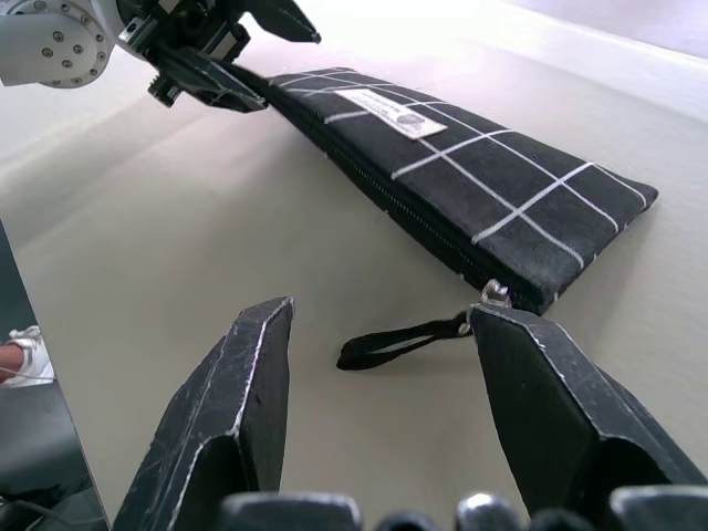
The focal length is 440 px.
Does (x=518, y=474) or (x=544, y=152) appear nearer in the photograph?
(x=518, y=474)

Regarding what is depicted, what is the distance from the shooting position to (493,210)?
15.9 cm

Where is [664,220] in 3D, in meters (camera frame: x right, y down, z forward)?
(0.132, -0.019, 0.180)

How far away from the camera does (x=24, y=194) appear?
300mm

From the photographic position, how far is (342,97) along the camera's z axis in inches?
8.30

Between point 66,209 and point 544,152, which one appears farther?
point 66,209

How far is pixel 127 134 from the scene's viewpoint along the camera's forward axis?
316mm

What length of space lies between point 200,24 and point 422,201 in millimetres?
164

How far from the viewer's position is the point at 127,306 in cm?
21.8

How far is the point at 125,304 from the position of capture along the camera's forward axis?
0.719ft

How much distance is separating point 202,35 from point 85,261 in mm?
141

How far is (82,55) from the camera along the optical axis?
0.898 ft

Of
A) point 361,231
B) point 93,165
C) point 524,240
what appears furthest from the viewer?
point 93,165

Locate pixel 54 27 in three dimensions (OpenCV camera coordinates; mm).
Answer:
(-172, -140, 253)

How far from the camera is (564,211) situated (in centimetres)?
16.6

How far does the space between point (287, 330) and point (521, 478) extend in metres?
0.05

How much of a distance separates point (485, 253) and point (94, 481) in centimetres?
16.9

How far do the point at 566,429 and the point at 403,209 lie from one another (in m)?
0.12

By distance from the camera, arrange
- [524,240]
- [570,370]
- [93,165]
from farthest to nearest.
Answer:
[93,165], [524,240], [570,370]

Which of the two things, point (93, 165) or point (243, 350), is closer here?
point (243, 350)

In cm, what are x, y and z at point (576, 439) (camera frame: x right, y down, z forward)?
(3.2, 2.4, 6.0)

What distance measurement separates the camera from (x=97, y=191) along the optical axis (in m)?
0.28

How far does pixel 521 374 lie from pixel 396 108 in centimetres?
16.7
